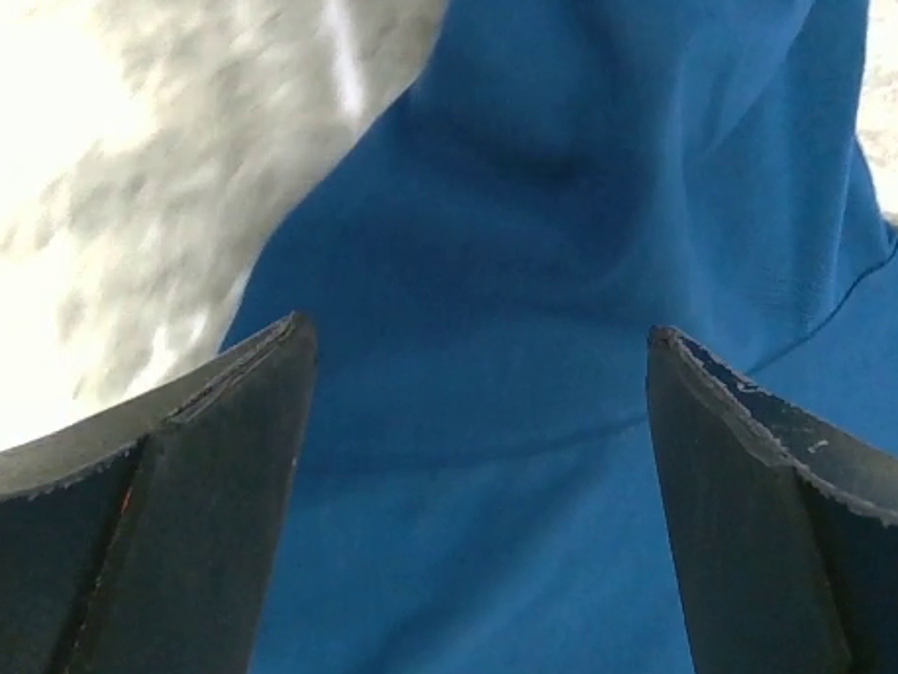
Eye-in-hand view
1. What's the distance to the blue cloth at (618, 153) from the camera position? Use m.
roughly 0.169 meters
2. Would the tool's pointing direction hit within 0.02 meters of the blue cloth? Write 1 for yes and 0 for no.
0
